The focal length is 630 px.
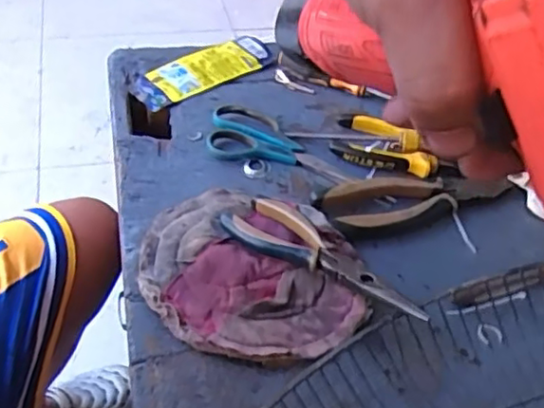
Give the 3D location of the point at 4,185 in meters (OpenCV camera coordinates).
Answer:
(-0.643, -0.044, 1.494)

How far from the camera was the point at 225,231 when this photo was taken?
1.792 ft

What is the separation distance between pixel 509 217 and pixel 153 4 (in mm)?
1870

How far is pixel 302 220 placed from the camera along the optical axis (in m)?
0.545

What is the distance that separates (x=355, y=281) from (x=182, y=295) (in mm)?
136

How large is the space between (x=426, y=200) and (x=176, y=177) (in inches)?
9.42

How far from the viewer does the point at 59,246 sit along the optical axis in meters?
0.668

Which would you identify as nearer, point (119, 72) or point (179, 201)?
point (179, 201)

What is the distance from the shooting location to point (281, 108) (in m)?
0.701

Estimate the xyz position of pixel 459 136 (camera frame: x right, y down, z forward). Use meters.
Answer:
(0.060, -0.022, 0.206)

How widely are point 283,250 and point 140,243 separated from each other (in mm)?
124

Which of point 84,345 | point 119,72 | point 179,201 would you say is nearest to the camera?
point 179,201

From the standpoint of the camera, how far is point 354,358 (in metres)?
0.469

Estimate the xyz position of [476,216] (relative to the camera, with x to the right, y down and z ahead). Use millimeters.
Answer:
(197, 12, 616)

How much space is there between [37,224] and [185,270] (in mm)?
246

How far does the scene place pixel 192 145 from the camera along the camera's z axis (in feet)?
2.118

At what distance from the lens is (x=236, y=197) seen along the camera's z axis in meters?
0.583

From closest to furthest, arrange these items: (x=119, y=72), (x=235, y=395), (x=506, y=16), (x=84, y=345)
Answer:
(x=506, y=16)
(x=235, y=395)
(x=119, y=72)
(x=84, y=345)

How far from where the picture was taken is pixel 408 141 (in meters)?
0.642

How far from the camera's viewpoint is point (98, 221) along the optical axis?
2.454 ft

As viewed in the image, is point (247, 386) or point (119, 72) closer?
point (247, 386)

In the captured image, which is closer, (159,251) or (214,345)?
(214,345)

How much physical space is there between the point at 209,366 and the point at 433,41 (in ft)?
1.124
